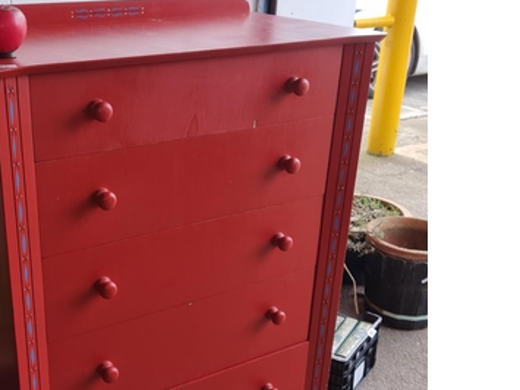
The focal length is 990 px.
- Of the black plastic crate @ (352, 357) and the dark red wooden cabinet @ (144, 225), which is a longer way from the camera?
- the black plastic crate
